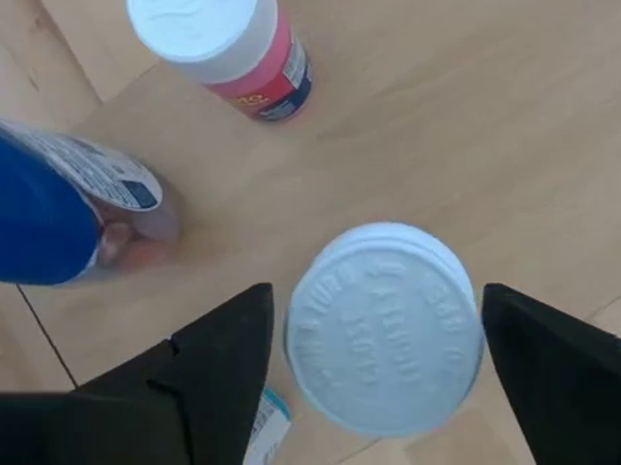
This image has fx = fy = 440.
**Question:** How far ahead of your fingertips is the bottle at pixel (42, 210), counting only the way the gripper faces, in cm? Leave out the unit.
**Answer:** 2.1

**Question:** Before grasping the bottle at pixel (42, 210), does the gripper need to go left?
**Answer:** yes

